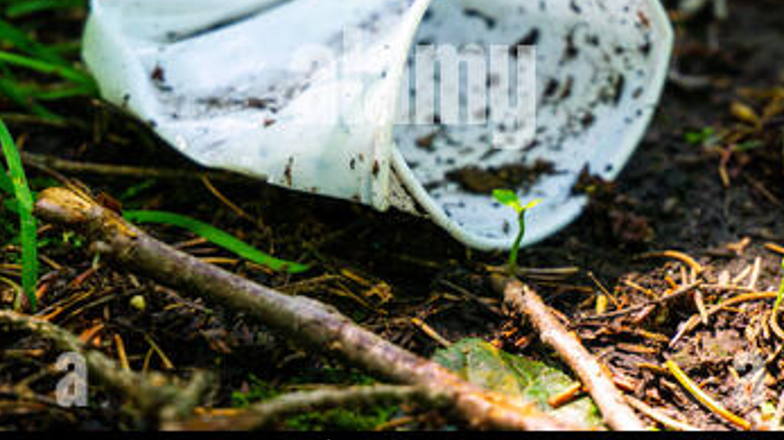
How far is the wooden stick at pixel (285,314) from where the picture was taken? 8.4 in
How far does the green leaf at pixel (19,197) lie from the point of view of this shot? 8.9 in
